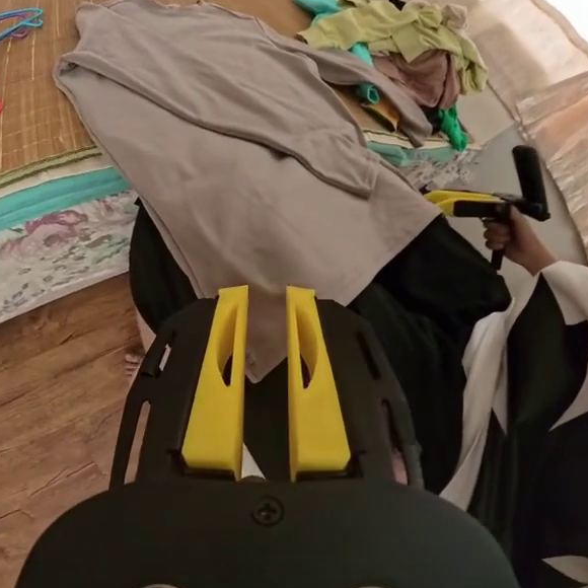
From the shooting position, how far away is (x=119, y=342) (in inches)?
24.90

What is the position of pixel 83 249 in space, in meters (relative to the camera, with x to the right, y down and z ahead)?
(-0.286, -0.059, 0.319)

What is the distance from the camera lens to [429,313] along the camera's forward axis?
30.9cm

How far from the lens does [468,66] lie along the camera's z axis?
0.595 metres

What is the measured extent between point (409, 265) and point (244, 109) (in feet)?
0.948

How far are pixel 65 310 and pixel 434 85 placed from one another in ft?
3.860

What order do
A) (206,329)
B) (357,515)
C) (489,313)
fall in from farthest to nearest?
(489,313)
(206,329)
(357,515)

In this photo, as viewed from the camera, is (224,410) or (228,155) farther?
(228,155)

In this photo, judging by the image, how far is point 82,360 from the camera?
1.882ft

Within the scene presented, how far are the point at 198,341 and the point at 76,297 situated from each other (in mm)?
743

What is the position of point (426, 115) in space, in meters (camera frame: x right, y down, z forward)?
(0.408, -0.534, 0.709)

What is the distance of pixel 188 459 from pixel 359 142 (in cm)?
49.9

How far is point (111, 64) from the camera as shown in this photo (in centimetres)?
22.7

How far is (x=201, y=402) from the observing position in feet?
0.237

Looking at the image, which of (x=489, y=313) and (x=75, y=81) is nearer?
(x=75, y=81)

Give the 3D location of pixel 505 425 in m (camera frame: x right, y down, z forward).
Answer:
(0.162, 0.100, 0.170)

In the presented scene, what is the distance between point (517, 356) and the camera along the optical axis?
0.622 feet

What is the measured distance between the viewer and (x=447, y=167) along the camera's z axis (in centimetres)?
109.3

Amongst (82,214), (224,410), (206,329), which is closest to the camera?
(224,410)

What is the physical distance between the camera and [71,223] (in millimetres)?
257

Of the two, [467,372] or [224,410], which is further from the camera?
[467,372]

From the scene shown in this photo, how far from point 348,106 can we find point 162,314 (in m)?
0.536

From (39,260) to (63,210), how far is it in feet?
0.323
